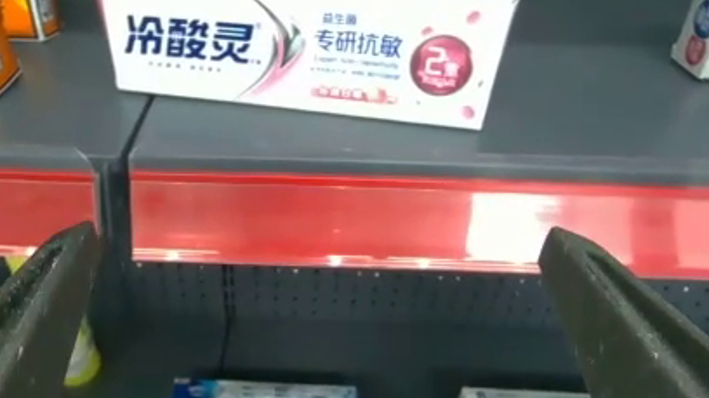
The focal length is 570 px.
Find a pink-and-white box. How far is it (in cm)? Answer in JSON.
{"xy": [306, 42], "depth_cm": 26.4}
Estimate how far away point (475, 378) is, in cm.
68.7
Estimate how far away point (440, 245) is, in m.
0.250
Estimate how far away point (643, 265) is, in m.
0.250
